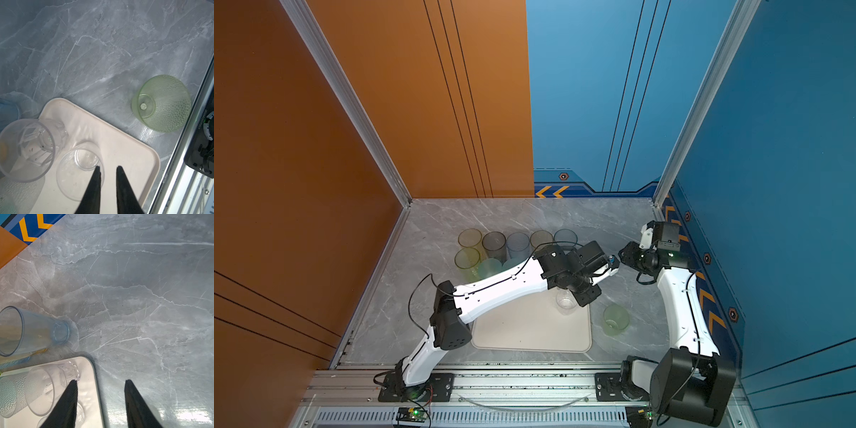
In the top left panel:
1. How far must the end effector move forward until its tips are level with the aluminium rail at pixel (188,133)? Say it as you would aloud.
one hundred fifty millimetres
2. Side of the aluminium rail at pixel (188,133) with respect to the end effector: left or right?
right
